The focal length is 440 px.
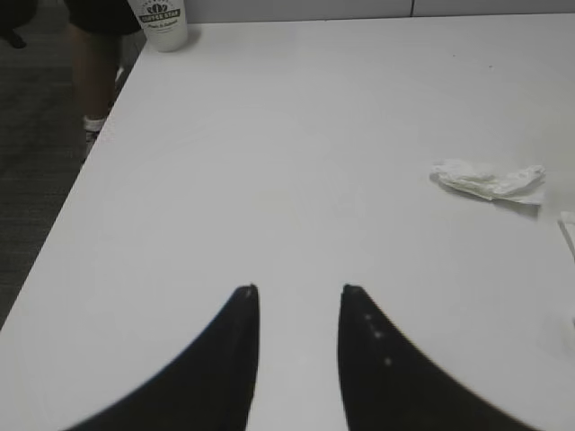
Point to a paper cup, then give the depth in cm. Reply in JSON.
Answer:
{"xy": [163, 21], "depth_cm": 58.8}

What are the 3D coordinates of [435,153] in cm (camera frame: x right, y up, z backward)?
(15.7, 5.4, -48.0)

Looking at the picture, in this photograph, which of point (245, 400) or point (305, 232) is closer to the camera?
point (245, 400)

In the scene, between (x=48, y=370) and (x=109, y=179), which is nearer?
(x=48, y=370)

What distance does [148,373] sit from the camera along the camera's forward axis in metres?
0.343

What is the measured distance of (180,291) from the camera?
1.269ft

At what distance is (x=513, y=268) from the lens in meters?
0.386

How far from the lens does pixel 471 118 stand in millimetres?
512

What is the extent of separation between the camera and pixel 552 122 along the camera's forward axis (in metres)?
0.502

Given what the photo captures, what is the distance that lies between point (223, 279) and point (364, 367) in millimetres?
316

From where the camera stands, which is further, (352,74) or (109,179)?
(352,74)

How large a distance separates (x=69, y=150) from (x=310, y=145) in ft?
4.034

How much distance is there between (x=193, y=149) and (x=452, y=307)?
1.030 feet

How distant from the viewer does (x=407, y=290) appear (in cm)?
37.7

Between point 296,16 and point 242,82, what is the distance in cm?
16.2

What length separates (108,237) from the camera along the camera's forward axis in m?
0.426

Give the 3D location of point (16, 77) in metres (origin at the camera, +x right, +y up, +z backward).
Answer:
(-1.070, 0.491, -1.739)

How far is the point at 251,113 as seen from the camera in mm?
535
